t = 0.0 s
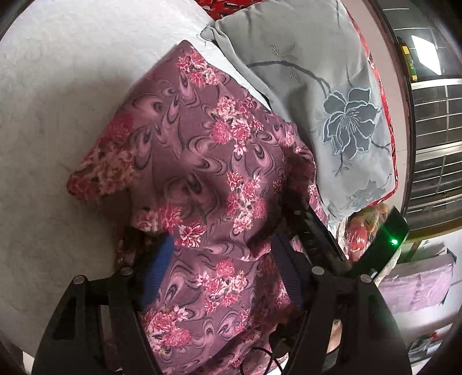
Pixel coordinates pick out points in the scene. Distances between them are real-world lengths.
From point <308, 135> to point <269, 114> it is 12.6 cm.
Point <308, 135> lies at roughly 31.4 cm from the camera.
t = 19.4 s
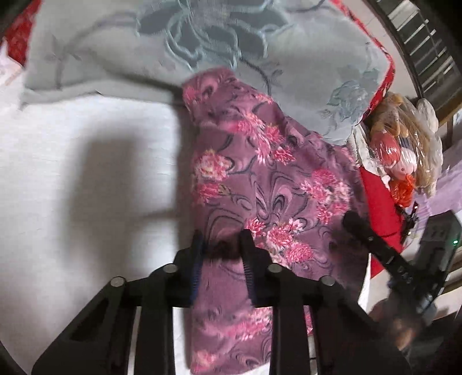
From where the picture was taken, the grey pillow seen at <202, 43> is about 17.3 cm away.
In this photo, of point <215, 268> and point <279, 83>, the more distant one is point <279, 83>.
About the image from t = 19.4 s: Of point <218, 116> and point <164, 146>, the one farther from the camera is point <164, 146>.
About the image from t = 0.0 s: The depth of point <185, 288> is 12.4 cm.
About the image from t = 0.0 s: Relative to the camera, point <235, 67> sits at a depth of 24.5 cm.
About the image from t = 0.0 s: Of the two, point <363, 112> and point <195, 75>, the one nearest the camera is point <195, 75>.
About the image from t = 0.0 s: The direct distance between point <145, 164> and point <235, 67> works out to 24.2 cm.
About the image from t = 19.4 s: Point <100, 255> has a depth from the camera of 14.0 cm.
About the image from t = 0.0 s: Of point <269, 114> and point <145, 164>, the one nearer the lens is point <145, 164>.
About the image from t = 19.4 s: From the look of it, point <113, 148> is 17.2 cm from the camera.
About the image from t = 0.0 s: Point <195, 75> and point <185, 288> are 19.5 cm apart.
